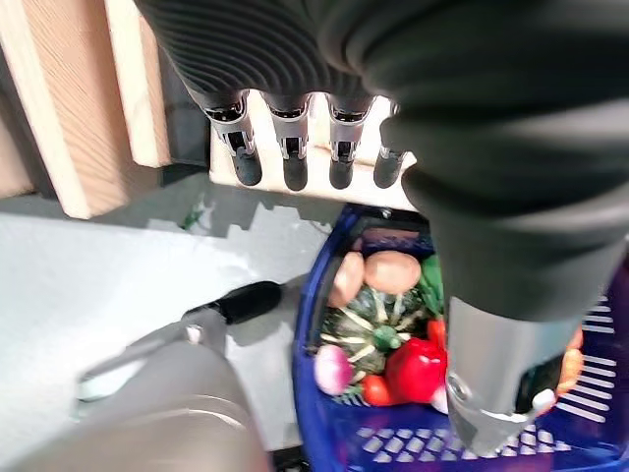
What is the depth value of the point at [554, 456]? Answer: Approx. 0.383 meters
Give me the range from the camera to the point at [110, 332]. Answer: Approx. 0.618 meters
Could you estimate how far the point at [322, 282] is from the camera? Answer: Approx. 0.324 meters
